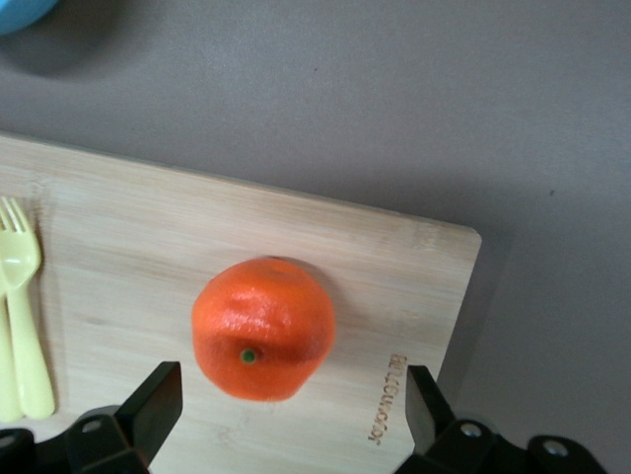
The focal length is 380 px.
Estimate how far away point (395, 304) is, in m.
0.229
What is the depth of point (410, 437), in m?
0.254
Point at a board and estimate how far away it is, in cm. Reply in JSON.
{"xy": [129, 257], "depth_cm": 23.3}
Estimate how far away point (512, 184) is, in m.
0.218
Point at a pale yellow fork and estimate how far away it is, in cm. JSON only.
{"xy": [22, 307], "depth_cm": 24.2}
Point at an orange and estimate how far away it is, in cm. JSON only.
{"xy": [263, 329], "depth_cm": 18.0}
